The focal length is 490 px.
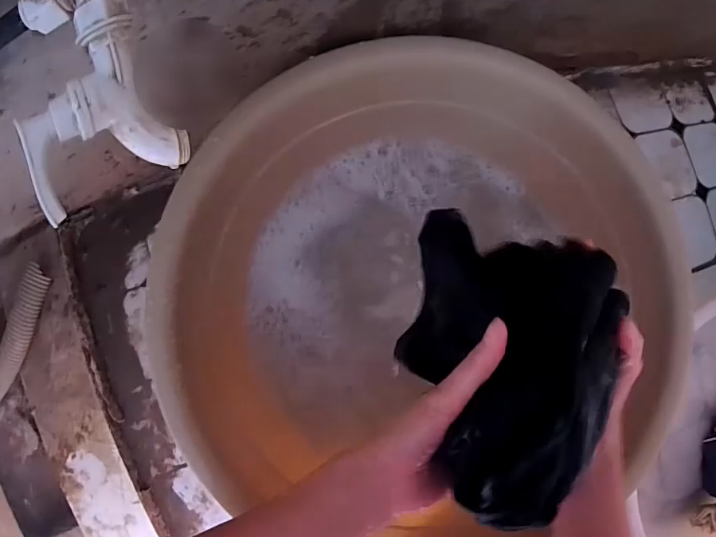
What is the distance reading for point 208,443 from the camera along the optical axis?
1.117 ft

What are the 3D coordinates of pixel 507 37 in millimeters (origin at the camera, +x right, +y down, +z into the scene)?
(135, -230, 424)

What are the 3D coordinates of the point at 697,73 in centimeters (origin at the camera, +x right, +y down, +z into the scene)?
(49.4, -32.1, 57.0)

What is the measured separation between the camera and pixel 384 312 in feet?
1.446

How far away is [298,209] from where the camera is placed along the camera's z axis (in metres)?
0.471

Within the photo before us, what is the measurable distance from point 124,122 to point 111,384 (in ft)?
1.268

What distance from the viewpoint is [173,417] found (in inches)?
13.04

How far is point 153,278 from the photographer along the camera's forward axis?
0.339 metres

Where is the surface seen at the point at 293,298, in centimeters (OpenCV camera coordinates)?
(-6.2, 2.8, 46.7)

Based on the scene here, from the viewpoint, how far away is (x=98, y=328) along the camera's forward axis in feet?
1.621

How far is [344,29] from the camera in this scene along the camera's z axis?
0.363 meters

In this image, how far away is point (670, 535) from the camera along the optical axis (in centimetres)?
46.5

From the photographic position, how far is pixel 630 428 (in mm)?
361
